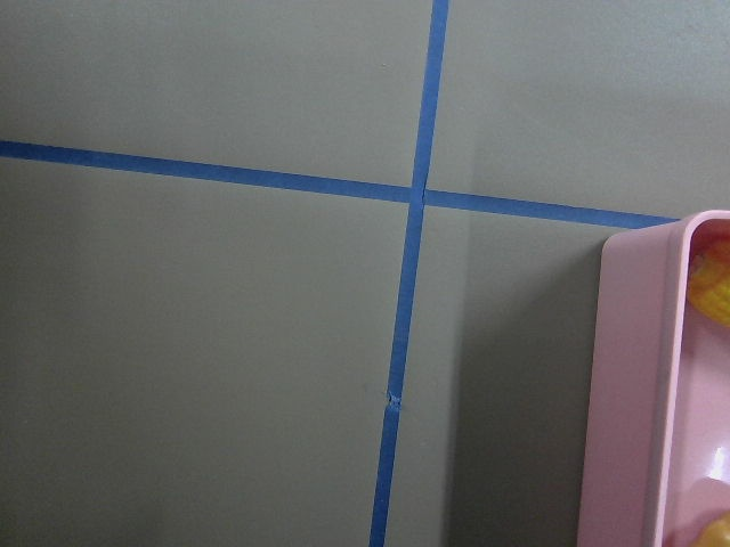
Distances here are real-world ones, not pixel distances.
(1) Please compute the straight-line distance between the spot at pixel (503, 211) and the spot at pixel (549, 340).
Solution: approx. 0.089 m
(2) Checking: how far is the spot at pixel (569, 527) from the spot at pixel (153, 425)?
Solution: approx. 0.283 m
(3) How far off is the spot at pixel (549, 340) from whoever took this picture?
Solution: approx. 0.345 m
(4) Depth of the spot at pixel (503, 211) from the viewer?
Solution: approx. 0.340 m
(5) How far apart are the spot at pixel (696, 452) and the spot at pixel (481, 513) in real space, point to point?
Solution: approx. 0.146 m
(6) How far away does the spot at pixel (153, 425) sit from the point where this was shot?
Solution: approx. 0.345 m
